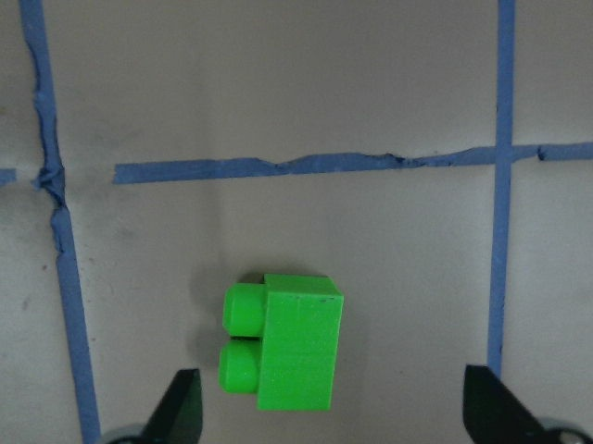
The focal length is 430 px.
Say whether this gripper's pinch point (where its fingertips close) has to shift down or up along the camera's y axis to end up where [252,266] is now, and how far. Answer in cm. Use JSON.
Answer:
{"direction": "up", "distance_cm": 3.3}

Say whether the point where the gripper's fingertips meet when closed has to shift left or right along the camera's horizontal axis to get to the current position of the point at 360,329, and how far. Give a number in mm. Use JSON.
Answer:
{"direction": "right", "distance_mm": 25}

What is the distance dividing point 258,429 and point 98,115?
0.195 m

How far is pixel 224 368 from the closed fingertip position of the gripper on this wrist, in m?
0.074

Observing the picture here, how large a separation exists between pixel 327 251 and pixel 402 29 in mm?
123

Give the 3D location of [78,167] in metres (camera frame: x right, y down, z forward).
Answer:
(-0.109, -0.027, 0.213)

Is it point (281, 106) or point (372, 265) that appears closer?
point (281, 106)

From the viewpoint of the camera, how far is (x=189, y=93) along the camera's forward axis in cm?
21.4

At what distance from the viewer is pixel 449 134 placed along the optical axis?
0.236m

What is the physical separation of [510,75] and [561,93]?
3.4 cm

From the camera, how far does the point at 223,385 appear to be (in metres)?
0.215

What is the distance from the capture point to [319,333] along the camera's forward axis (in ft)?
0.690

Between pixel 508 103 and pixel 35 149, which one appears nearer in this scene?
pixel 35 149

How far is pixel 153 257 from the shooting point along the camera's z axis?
0.743 ft

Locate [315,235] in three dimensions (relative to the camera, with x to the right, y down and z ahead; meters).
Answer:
(0.009, 0.007, 0.236)

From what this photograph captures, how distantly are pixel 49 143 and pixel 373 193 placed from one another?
0.166 meters

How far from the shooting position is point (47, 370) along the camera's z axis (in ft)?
0.753

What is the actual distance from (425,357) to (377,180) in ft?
0.369

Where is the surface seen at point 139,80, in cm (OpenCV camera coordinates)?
(-7.7, -6.9, 20.9)

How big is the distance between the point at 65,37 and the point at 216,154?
0.087 metres

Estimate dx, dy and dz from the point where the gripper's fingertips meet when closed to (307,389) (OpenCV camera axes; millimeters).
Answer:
(-7, 26, 55)

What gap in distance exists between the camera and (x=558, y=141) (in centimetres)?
24.7

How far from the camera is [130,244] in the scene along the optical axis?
0.733 feet

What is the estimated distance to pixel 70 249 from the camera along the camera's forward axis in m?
0.220

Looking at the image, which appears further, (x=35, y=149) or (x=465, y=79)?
(x=465, y=79)
